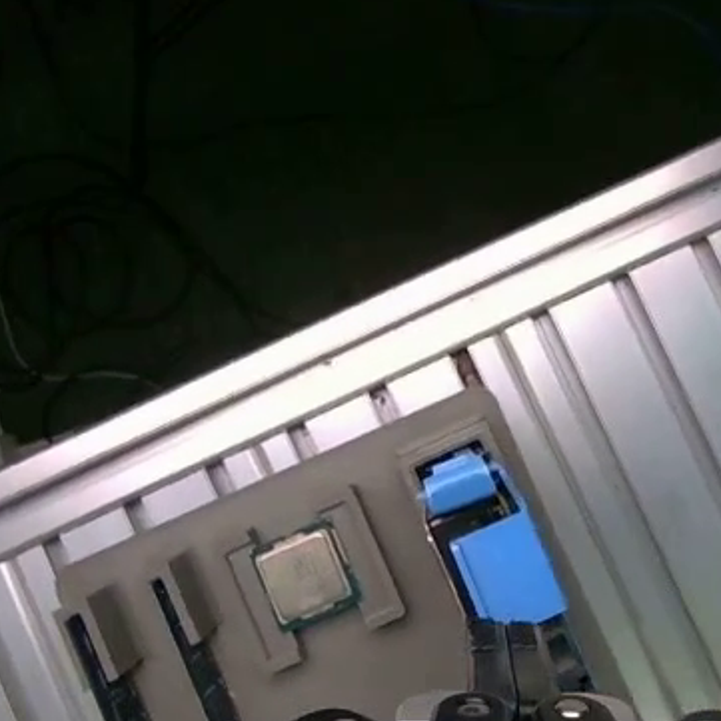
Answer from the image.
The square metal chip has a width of thirty-four millimetres.
